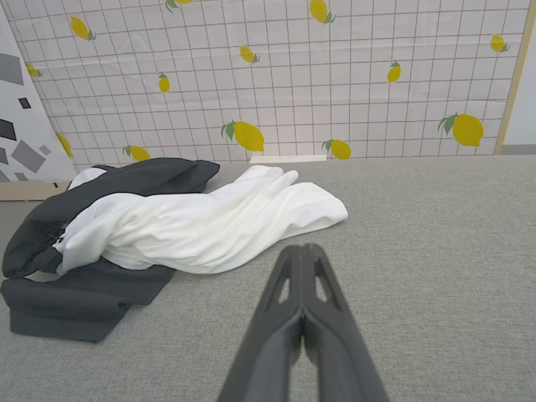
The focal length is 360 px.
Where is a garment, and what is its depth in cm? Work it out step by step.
Location: (191, 233)
Endpoints: (61, 254), (337, 198)
Span in pixels = sqrt((337 - 61)^2 + (254 - 198)^2) = 282 px
Physical span: about 25.3 cm
Depth = focal length * physical span / span in pixels = 360 * 25.3 / 282 = 32.3 cm
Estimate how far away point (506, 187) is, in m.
0.40
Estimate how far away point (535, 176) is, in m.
0.42
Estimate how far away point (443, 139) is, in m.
0.96
